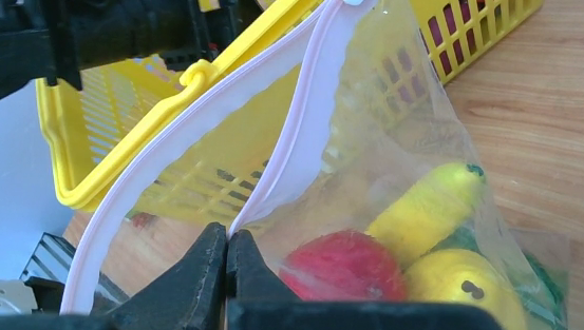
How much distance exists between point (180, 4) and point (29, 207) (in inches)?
21.75

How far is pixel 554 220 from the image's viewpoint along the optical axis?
382 mm

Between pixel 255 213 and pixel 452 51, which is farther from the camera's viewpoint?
pixel 452 51

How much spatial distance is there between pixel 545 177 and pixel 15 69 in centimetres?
42.7

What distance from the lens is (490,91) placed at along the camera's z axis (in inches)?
17.95

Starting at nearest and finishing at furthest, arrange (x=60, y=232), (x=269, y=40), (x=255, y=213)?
(x=255, y=213)
(x=269, y=40)
(x=60, y=232)

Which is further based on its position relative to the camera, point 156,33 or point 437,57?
point 437,57

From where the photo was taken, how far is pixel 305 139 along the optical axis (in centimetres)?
16.0

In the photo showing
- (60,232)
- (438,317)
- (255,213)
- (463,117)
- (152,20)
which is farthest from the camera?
(60,232)

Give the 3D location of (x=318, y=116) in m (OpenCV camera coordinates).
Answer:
(0.009, -0.017, 0.164)

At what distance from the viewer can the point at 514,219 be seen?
1.305 ft

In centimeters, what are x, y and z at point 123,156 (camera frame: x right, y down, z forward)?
(-12.0, -0.6, 31.3)

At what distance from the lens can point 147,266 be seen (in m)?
0.600

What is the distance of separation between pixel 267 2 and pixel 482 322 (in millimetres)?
621

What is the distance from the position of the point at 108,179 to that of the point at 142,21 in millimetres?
135

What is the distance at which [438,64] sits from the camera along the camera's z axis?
17.36 inches

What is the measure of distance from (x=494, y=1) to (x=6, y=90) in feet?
1.325

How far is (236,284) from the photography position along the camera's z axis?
0.313 ft

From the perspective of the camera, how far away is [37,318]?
3.1 centimetres

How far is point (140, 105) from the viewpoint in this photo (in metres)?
0.548

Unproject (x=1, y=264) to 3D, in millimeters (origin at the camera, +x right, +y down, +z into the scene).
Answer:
(-503, 172, 730)

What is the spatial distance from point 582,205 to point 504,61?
0.158m
